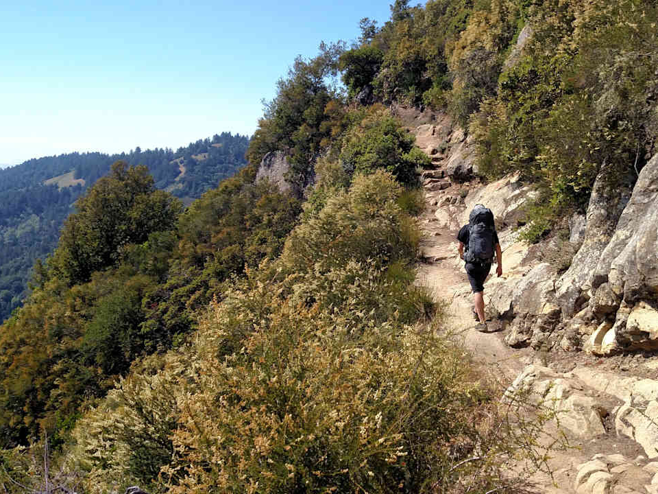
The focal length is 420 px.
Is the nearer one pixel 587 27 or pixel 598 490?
pixel 598 490

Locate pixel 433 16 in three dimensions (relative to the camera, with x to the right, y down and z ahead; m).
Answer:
(6.35, -13.90, 25.10)

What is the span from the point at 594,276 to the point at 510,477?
7.97 feet

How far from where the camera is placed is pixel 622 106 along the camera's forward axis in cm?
483

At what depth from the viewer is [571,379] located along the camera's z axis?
3.92 m

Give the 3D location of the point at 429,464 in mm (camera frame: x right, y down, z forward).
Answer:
(647, 1386, 2663)

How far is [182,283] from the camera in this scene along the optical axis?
2138 cm

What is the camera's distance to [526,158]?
8.52 m

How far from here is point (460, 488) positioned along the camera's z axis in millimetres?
2610

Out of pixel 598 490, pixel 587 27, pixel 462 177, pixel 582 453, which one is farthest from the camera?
pixel 462 177

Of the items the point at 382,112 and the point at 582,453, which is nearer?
the point at 582,453

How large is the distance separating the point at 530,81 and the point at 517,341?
24.0 ft

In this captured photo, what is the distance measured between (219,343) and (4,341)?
26.9m

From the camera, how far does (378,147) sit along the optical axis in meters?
14.5

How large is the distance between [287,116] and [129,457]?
2980 cm

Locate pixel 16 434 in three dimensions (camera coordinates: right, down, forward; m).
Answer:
(-14.33, 8.68, 21.24)

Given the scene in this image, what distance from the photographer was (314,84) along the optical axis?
32056 mm

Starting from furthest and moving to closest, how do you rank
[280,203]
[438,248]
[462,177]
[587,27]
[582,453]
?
[280,203] → [462,177] → [438,248] → [587,27] → [582,453]

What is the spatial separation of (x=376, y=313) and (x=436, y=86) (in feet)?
56.9

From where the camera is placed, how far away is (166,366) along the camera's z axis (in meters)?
4.78

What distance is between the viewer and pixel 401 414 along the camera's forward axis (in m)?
2.81

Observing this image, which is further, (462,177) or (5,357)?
(5,357)

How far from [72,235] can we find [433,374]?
34.5 meters
